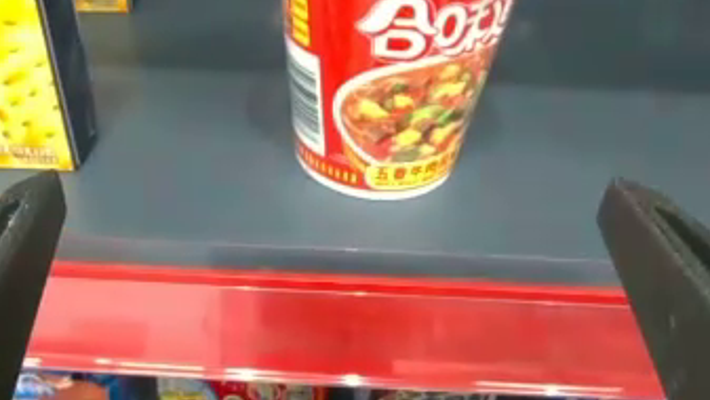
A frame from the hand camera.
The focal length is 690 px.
### How far does the camera sit from the noodle cup at x=407, y=20 (centimeters)?
About 21.0 cm from the camera.

### Estimate the distance between the camera and the spot at pixel x=517, y=283. Give it in centimeters.
About 23.6 cm from the camera.

### Find which of the spot at pixel x=656, y=283 and the spot at pixel x=569, y=306 lies farther from the camera.
Looks like the spot at pixel x=569, y=306.

### So how far away from us is the spot at pixel x=407, y=300 in this picture (centimeters)?
23.1 cm from the camera.

